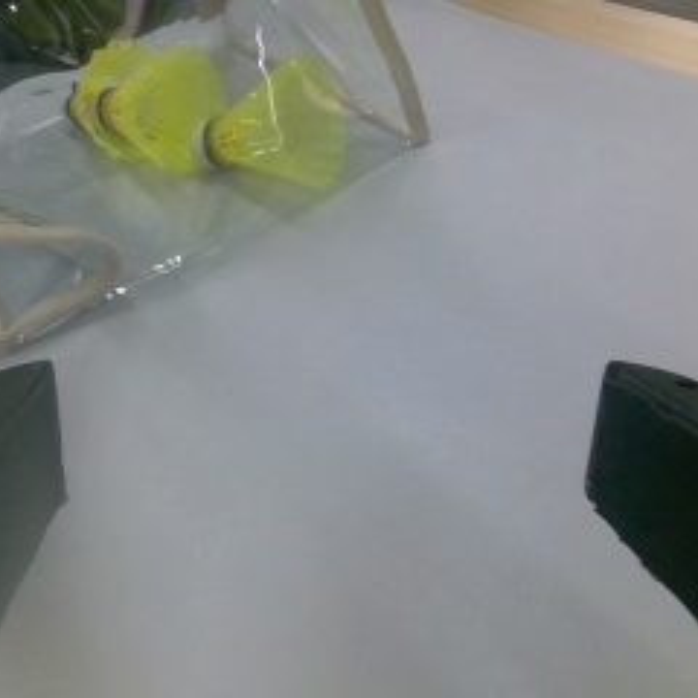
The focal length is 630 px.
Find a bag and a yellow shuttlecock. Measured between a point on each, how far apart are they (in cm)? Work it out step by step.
Bag: at (85, 138), depth ≈ 39.8 cm
Yellow shuttlecock: at (277, 138), depth ≈ 32.3 cm
Offset across the image ≈ 12.3 cm
Depth offset = 39.8 - 32.3 = 7.5 cm
Straight-line distance = √(offset across the image² + depth offset²) = √(12.3² + 7.5²) = 14.4 cm
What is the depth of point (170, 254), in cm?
30.4
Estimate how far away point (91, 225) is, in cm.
33.4
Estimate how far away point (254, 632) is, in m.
0.18
